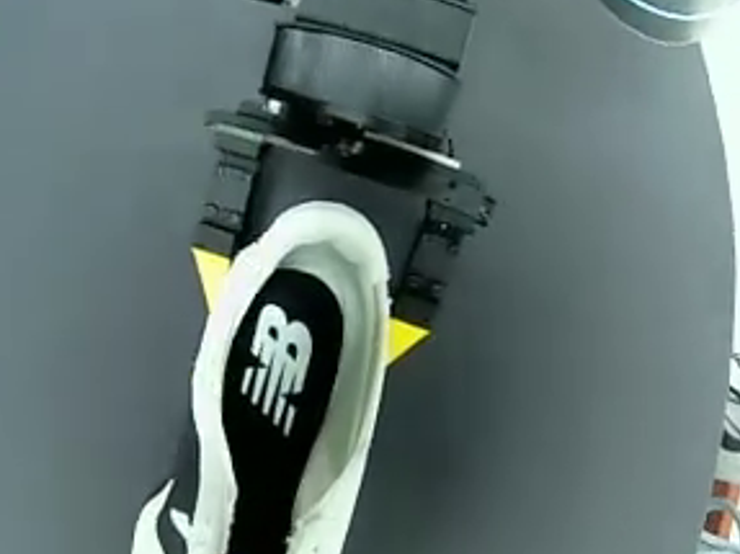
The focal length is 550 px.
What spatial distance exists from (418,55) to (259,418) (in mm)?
175

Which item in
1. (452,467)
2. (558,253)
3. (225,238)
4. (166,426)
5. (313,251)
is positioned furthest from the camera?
(558,253)

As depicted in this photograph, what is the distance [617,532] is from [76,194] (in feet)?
1.385

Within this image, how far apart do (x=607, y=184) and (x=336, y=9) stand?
0.269 m

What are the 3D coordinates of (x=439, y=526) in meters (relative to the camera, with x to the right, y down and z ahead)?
(0.048, 0.144, 0.300)

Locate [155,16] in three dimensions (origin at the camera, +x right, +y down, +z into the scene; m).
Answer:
(-0.135, -0.191, 0.336)

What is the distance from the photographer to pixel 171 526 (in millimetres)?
260

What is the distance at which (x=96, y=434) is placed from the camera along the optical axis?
27.0 cm

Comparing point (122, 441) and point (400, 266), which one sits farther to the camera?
point (400, 266)

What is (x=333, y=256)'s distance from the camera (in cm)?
23.2

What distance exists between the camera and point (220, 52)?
0.337 m

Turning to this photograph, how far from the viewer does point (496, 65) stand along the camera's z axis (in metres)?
0.378

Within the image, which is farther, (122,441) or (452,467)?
(452,467)

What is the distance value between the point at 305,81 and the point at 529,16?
1.051 feet

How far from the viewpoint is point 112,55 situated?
12.71 inches

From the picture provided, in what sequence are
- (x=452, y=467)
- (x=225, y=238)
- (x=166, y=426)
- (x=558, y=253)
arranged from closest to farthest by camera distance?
1. (x=225, y=238)
2. (x=166, y=426)
3. (x=452, y=467)
4. (x=558, y=253)

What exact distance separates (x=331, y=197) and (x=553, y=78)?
0.210m

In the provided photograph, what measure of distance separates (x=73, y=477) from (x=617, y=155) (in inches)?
17.21

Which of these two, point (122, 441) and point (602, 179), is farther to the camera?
point (602, 179)

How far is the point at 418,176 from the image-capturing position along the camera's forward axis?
0.234 meters

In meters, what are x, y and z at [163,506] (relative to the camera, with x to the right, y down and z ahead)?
(-0.109, 0.125, 0.261)

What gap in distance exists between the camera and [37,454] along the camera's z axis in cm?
25.9

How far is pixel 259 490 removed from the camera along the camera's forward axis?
24.0 cm
